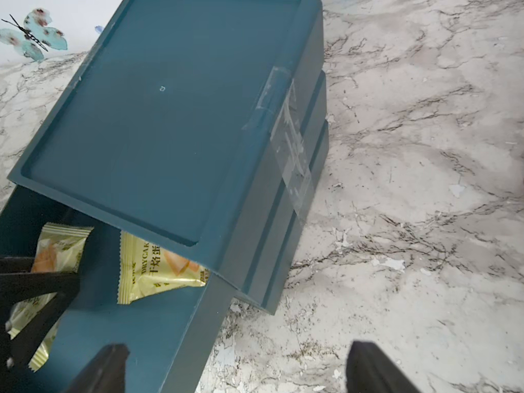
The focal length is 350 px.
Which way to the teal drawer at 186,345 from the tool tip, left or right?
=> left
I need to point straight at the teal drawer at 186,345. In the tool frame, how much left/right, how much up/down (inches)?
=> 1 inch to the left, then 3 inches down
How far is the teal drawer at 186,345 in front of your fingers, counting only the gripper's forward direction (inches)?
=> about 3 inches
